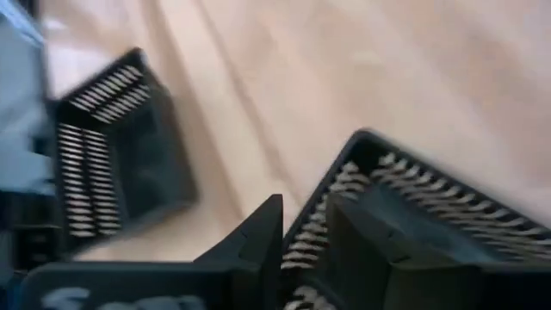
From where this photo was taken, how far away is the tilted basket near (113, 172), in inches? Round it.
11
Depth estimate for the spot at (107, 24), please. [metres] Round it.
0.37
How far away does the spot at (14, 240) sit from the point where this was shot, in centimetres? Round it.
25
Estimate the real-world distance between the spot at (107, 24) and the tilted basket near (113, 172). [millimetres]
217
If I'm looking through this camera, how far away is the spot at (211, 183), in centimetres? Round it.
25
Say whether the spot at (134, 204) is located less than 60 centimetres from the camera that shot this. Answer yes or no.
yes
